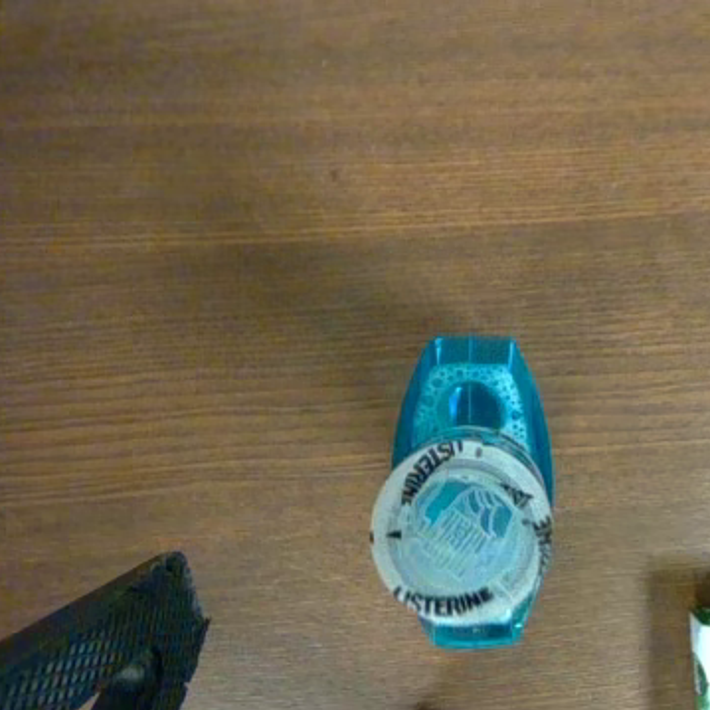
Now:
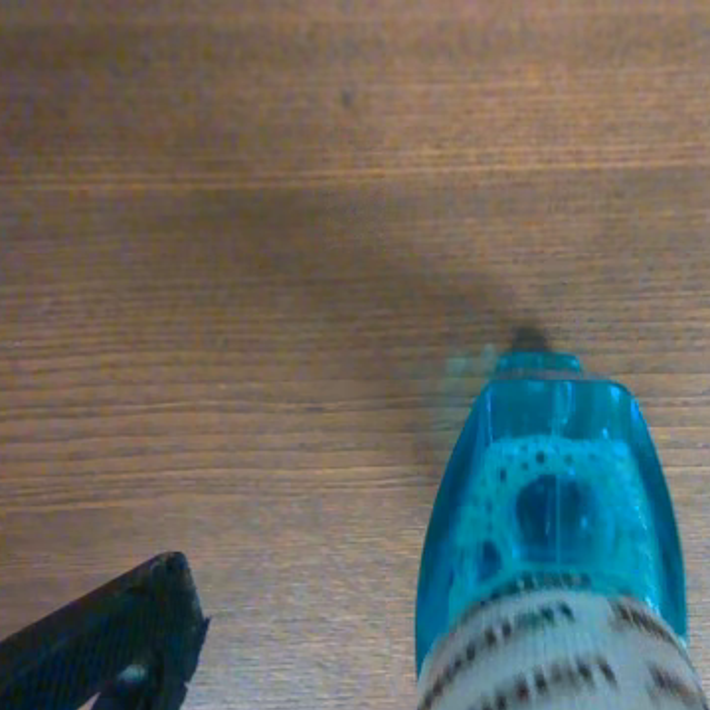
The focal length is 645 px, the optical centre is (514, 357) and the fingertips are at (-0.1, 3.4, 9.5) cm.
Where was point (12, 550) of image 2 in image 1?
[64, 533]
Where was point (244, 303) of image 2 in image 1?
[255, 330]
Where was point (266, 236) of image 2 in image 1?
[273, 278]
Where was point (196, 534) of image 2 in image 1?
[216, 514]
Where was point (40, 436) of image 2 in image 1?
[91, 439]
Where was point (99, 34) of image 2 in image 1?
[147, 132]
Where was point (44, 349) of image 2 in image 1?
[96, 369]
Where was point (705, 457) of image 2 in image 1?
[614, 438]
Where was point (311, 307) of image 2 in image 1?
[308, 332]
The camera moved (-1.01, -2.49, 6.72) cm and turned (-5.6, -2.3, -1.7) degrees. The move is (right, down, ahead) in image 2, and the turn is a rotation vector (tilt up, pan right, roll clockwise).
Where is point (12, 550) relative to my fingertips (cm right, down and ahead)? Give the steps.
In image 1: (64, 533)
Lens distortion: small
Corrected for the turn = (64, 533) rotated by (5.6, 2.3, 1.7) degrees = (106, 451)
Shift in y = 451 - 550 = -99 px
Pixels from centre = 451 - 357 = 94 px
Depth = (focal length * move down - pixels from centre * move ahead) / shift = (645 * (-2.49) - 94 * 6.72) / (-99) = (-1606.05 - 631.68) / (-99) = -2237.73 / (-99) = 22.6 cm
Right of the camera ≈ -17.9 cm
Down from the camera ≈ 6.9 cm
From the fingertips = (right, down, depth) - fingertips = (-17.9, 6.9, 22.6) - (-0.1, 3.4, 9.5) = (-17.8, 3.5, 13.1) cm
Between the fingers? no
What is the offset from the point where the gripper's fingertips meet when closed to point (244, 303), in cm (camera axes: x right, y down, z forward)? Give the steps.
In image 1: (255, 330)
Lens distortion: small
Corrected for the turn = (255, 330) rotated by (5.6, 2.3, 1.7) degrees = (284, 260)
Shift in y = 260 - 303 = -43 px
Pixels from centre = 260 - 357 = -97 px
Depth = (focal length * move down - pixels from centre * move ahead) / shift = (645 * (-2.49) - (-97) * 6.72) / (-43) = (-1606.05 - (-651.84)) / (-43) = -954.21 / (-43) = 22.2 cm
Right of the camera = (x - centre x) * depth / focal length = (244 - 514) * 22.2 / 645 = -9.3 cm
Down from the camera = (y - centre y) * depth / focal length = (303 - 357) * 22.2 / 645 = -1.9 cm
From the fingertips = (right, down, depth) - fingertips = (-9.3, -1.9, 22.2) - (-0.1, 3.4, 9.5) = (-9.2, -5.3, 12.7) cm
Between the fingers? no
